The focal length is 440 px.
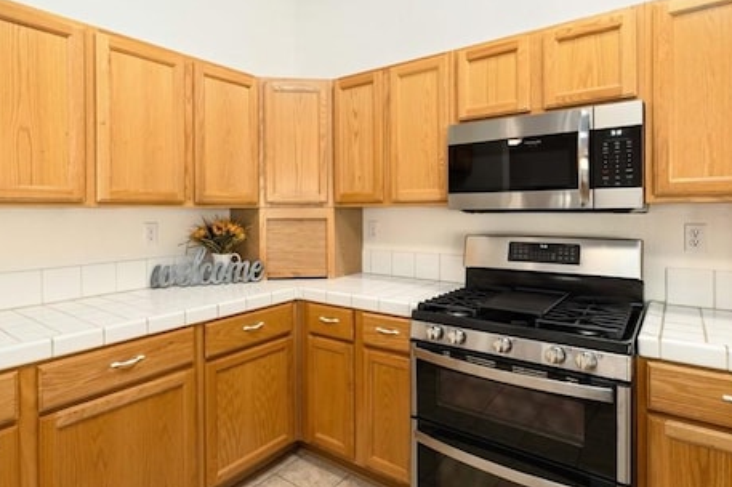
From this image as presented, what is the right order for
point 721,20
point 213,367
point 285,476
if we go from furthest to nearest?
point 285,476, point 213,367, point 721,20

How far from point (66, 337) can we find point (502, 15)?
2.46 meters

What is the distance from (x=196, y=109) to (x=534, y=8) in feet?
5.88

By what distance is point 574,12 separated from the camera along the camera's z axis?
2.08 meters

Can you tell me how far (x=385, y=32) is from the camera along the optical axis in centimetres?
269

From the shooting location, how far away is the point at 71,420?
145cm

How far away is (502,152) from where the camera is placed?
1.95 metres

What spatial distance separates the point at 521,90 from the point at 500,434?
55.5 inches

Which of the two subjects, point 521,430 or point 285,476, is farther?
point 285,476

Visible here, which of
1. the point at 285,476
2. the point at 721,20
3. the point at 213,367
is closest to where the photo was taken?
the point at 721,20

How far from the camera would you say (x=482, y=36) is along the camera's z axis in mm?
2348

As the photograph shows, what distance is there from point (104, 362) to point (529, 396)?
4.94ft

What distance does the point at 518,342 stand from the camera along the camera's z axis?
1.58 meters

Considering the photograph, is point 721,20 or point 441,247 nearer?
point 721,20

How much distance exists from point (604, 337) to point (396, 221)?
57.0 inches

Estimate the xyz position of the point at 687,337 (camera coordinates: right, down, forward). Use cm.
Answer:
(103, 30, 147)

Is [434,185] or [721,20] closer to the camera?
[721,20]

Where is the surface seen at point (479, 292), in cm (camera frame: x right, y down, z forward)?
(54, 23, 215)

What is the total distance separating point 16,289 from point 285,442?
1457mm

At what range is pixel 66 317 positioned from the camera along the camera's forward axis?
5.46 feet

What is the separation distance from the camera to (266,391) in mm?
2176

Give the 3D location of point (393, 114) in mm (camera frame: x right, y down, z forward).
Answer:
(139, -689, 2290)

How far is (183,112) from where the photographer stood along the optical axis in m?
2.09
